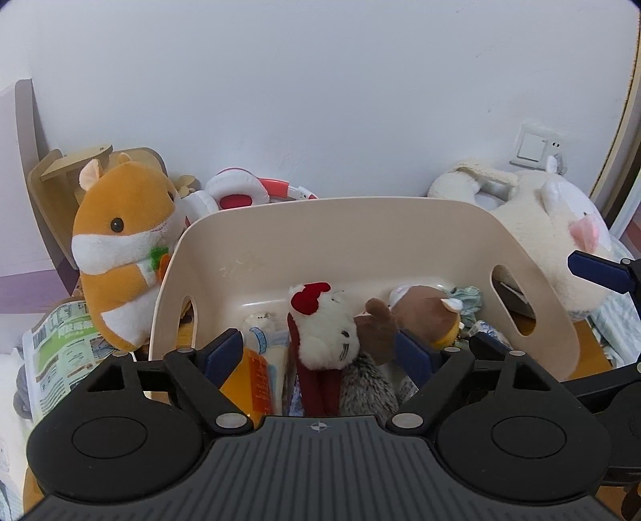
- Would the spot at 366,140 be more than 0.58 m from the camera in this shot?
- Nope.
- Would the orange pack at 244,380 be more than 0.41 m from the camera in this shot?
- Nope.
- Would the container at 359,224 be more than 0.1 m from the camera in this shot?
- Yep.
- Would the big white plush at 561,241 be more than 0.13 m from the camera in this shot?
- Yep.
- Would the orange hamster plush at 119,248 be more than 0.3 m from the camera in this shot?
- Nope.
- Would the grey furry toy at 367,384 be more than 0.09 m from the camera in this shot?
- Yep.
